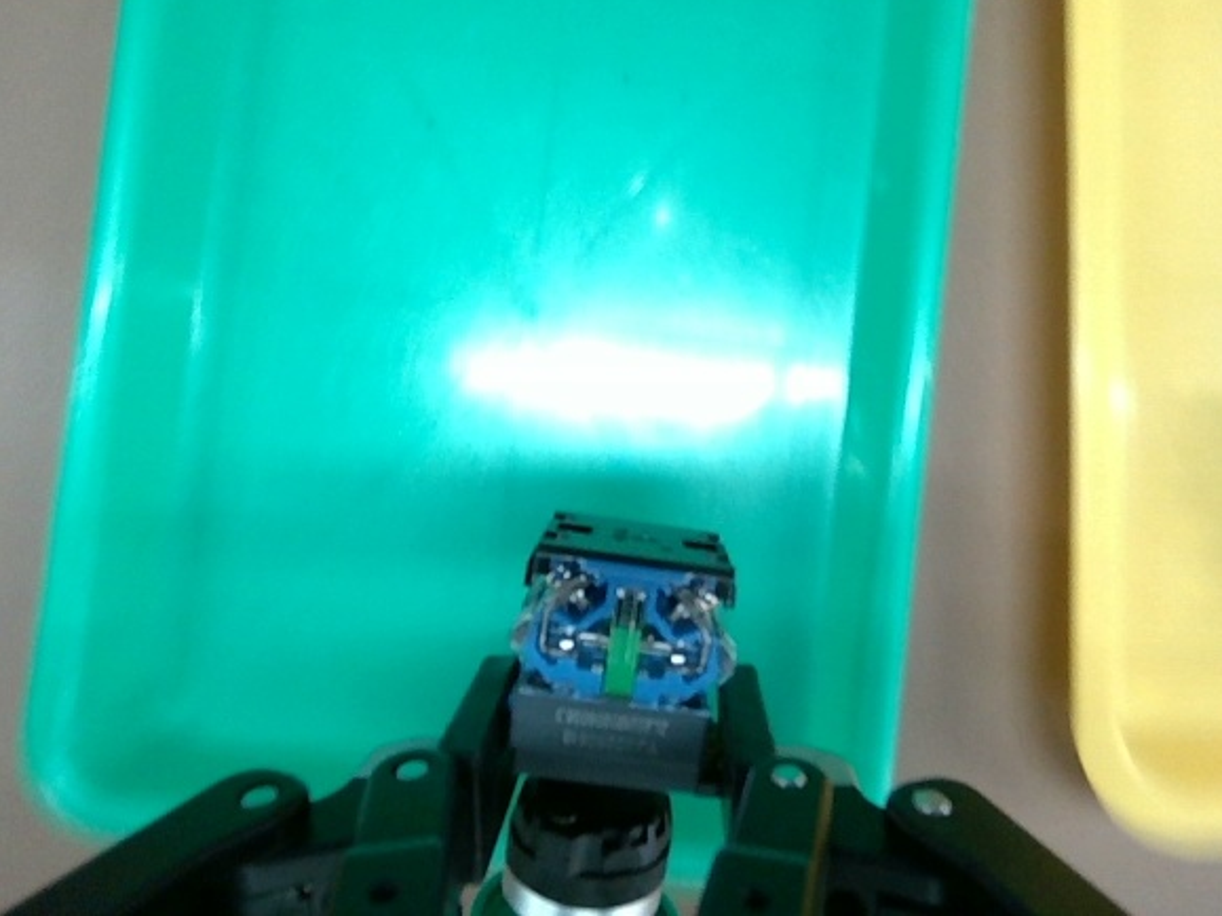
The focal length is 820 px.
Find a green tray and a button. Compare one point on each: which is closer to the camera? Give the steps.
Green tray: at (421, 220), depth: about 26.3 cm
Button: at (625, 632), depth: about 13.8 cm
Depths: 13.8 < 26.3
Closer: button
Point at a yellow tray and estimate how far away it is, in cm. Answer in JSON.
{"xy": [1180, 326], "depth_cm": 27.3}
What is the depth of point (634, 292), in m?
0.266
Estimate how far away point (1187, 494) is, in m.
0.272
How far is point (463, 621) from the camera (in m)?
0.260
